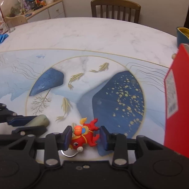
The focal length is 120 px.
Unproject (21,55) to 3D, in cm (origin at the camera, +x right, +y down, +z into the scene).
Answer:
(-25.5, -14.4, 33.5)

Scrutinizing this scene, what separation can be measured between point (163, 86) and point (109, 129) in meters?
0.165

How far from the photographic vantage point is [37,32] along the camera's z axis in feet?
1.431

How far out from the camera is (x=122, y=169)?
5.0 cm

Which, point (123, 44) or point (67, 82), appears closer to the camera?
point (67, 82)

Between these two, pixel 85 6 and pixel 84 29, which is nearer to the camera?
pixel 84 29

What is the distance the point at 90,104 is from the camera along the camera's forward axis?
21.6 centimetres

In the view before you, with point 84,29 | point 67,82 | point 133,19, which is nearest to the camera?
point 67,82

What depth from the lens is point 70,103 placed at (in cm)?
21.8

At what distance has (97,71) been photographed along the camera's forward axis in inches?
10.40

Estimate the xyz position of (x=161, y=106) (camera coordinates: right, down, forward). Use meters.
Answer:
(0.137, 0.022, 0.210)

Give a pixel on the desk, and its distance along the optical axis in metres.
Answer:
(89, 35), 0.370 metres

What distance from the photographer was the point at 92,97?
226mm

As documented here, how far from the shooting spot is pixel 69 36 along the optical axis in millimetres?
377

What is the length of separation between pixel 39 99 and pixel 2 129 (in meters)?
0.111

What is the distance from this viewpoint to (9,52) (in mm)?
361

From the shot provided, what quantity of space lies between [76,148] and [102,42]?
31.1cm

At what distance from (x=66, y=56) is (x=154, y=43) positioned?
0.305 meters
